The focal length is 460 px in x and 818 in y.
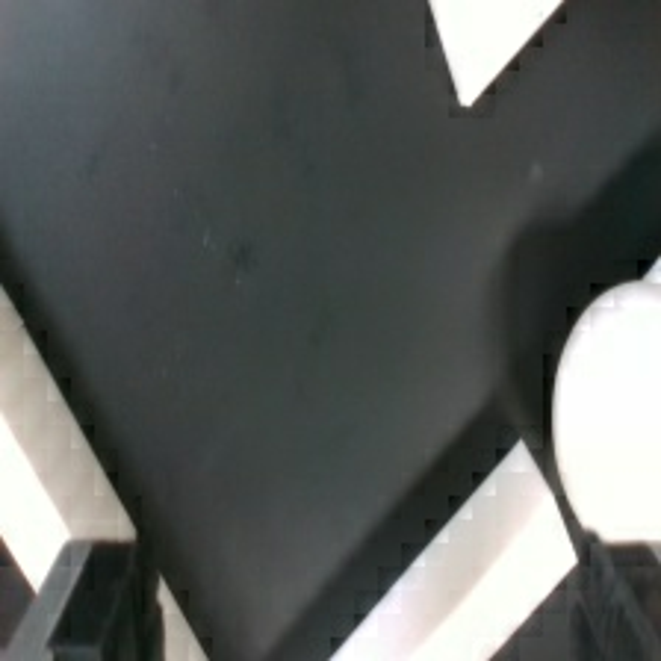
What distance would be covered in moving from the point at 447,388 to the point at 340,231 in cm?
6.2

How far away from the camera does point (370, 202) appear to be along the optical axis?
0.193m

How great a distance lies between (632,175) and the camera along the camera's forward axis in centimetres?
19.6

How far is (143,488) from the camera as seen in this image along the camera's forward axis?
0.209 m

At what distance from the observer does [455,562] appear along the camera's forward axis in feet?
0.640

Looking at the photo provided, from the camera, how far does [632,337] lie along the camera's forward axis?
0.537 ft

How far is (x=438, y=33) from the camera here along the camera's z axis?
0.601 ft

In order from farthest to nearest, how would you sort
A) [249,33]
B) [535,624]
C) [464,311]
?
[535,624] → [464,311] → [249,33]

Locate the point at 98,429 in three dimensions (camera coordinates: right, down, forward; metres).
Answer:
(-0.103, 0.026, 0.204)

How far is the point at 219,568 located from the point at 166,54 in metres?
0.128

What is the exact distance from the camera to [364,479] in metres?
0.213

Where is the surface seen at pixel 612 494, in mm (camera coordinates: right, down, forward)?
(100, 34, 168)

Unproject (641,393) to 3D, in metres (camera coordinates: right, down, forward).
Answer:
(0.105, 0.013, 0.161)

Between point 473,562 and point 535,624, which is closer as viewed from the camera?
point 473,562

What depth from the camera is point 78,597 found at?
70 millimetres

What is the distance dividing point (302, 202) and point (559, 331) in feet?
0.382

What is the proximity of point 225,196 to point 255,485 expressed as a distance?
74 mm

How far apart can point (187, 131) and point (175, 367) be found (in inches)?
2.23

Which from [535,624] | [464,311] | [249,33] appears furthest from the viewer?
[535,624]

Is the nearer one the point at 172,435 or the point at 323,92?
the point at 323,92

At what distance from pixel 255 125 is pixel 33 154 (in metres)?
0.087

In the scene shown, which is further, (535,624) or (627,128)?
(535,624)

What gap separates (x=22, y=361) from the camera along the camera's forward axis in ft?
0.617
